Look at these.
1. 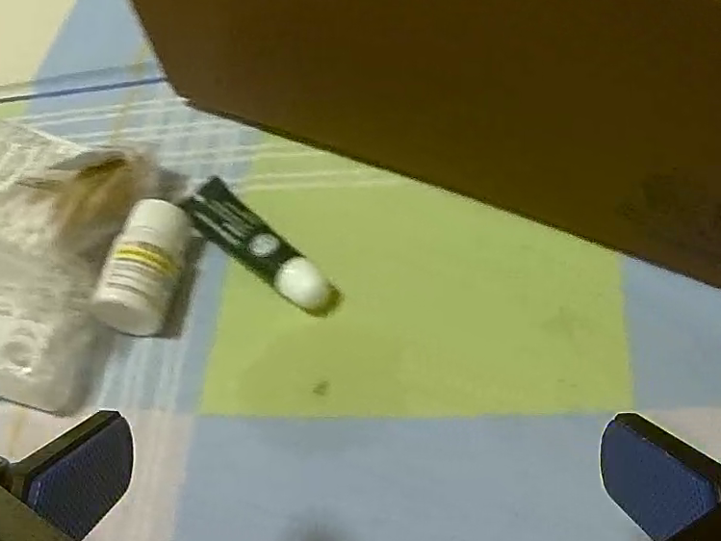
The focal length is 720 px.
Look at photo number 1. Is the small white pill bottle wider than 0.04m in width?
No

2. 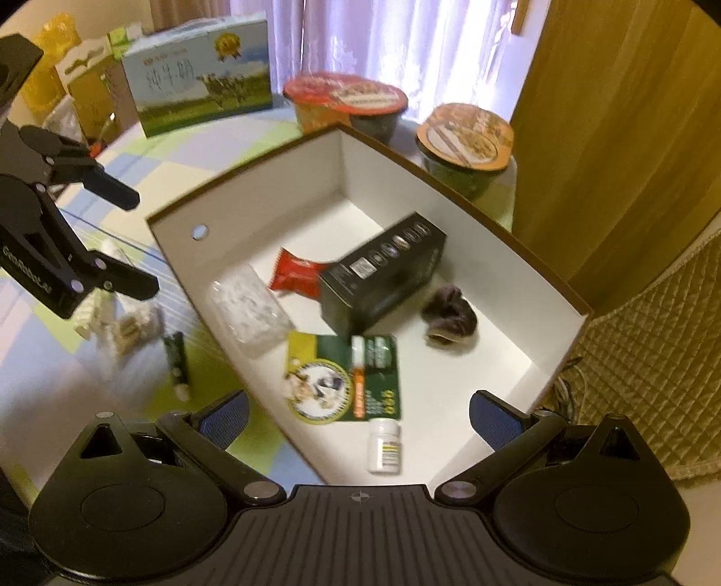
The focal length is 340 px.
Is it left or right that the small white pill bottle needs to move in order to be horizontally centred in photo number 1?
Right

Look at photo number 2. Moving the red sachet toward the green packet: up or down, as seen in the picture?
Down

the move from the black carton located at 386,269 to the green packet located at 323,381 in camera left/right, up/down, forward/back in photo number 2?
0.057m to the left, then 0.102m down, then 0.027m forward

